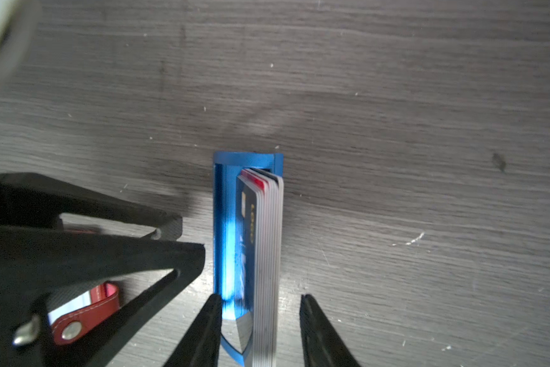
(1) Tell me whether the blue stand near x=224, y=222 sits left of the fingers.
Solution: yes
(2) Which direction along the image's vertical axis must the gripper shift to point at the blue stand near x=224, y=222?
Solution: up
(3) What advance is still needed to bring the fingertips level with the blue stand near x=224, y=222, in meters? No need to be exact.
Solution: 0.04
